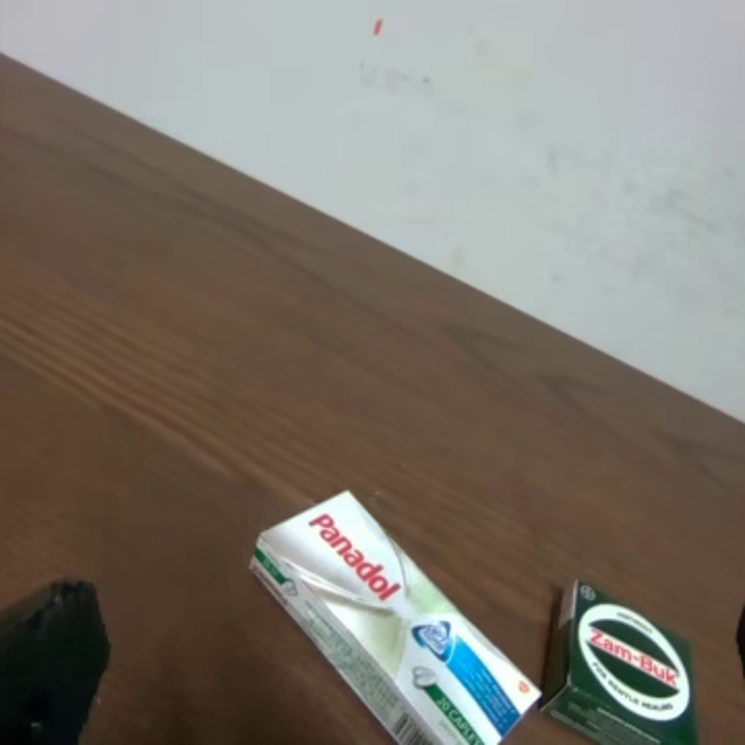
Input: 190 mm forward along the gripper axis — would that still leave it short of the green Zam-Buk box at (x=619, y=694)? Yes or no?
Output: No.
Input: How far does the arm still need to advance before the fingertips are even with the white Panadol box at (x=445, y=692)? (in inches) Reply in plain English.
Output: Ignoring sideways offset, the white Panadol box at (x=445, y=692) is ahead of the fingertips along the approach axis by 4 in.
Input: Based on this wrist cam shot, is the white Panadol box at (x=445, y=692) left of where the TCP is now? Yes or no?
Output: No.
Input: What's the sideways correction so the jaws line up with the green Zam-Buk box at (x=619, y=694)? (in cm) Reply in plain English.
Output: The side offset from the fingertips to the green Zam-Buk box at (x=619, y=694) works out to 9 cm right.
